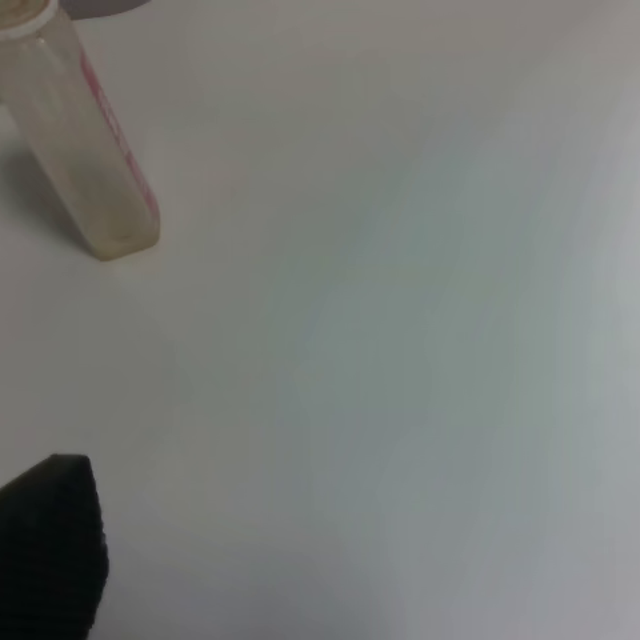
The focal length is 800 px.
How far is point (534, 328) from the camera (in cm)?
40.3
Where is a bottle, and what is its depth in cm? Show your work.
Pixel: (44, 80)
Edge pixels: (28, 144), (109, 105)
Size in pixels = sqrt((109 - 28)^2 + (144 - 105)^2) = 90 px
Physical size: about 4.0 cm
Depth = focal length * physical size / size in pixels = 800 * 4.0 / 90 = 35.6 cm
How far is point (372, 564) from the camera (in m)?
0.332
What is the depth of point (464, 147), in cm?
48.9
